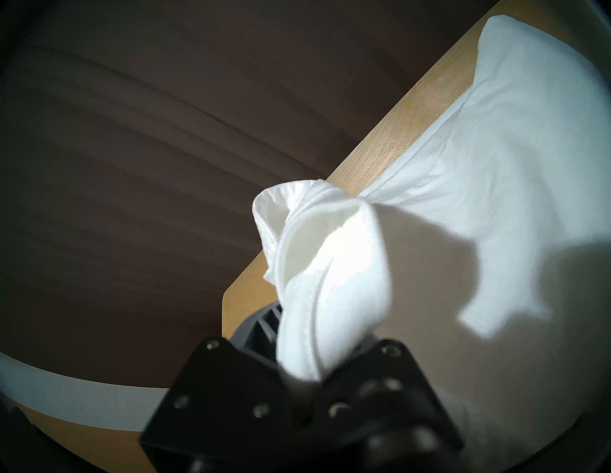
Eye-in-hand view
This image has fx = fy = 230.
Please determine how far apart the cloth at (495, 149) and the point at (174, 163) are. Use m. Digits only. 0.885
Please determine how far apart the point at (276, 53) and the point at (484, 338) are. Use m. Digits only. 0.744
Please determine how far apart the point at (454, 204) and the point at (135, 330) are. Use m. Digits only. 2.157
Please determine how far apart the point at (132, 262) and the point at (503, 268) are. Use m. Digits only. 1.457
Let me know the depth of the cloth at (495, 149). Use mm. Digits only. 140
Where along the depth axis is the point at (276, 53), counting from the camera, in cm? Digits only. 57.9
